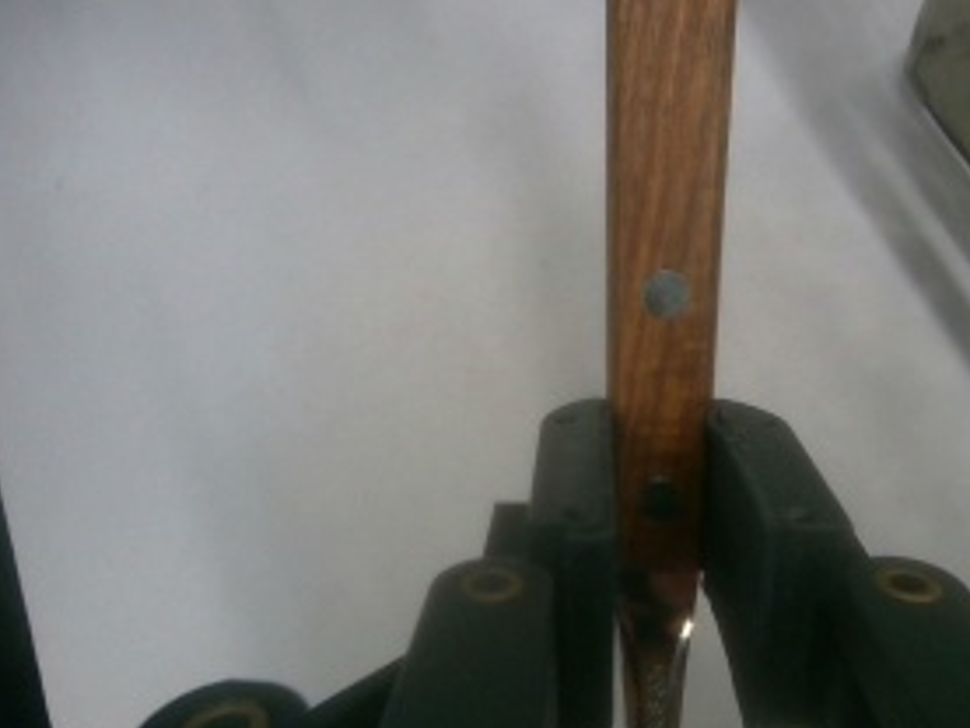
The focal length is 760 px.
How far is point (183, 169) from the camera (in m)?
0.195
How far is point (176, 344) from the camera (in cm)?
18.4
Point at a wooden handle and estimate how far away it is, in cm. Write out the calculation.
Location: (681, 78)
Edges: (611, 280), (716, 280)
Size in pixels = 716 − 611 = 105 px
Real size ≈ 1.1 cm
Depth = focal length × real size ÷ size in pixels = 760 × 1.1 ÷ 105 = 8.0 cm
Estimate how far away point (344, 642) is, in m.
0.161
